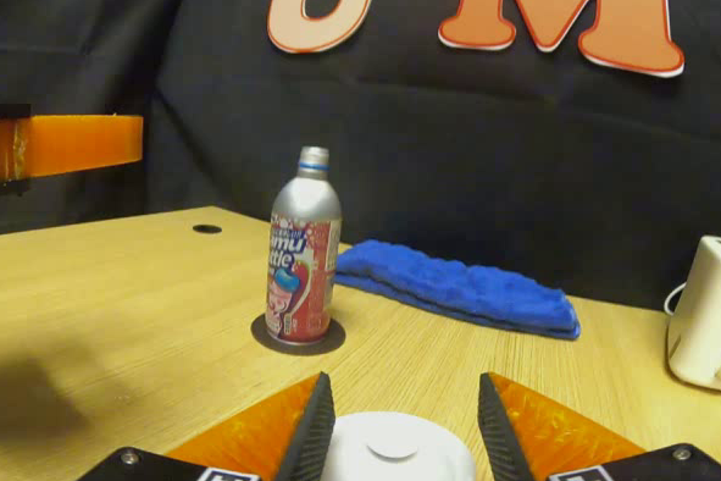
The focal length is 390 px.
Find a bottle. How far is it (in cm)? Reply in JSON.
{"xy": [301, 258], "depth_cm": 32.9}
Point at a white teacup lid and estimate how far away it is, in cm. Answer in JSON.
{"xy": [393, 476], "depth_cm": 13.2}
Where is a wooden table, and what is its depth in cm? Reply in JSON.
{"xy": [106, 336], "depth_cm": 27.4}
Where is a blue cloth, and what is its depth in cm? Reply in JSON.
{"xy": [460, 288], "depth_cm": 50.9}
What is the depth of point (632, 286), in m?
0.534
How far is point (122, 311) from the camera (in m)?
0.326
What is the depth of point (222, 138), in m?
0.809
